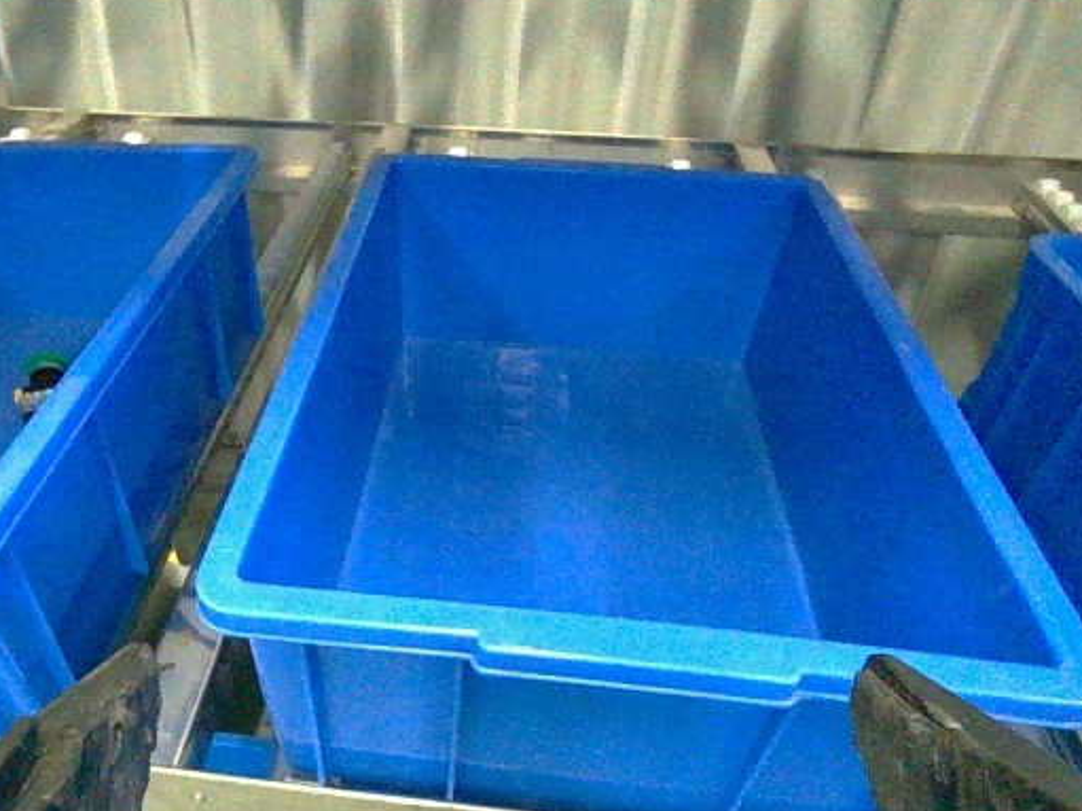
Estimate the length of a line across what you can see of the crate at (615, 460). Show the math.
True size ≈ 34.9 cm
Opposite edges: (248, 450), (1027, 533)
Size in pixels = sqrt((1027 - 248)^2 + (533 - 450)^2) = 783 px
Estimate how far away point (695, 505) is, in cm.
62.7
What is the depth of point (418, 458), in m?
0.671
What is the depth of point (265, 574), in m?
0.393
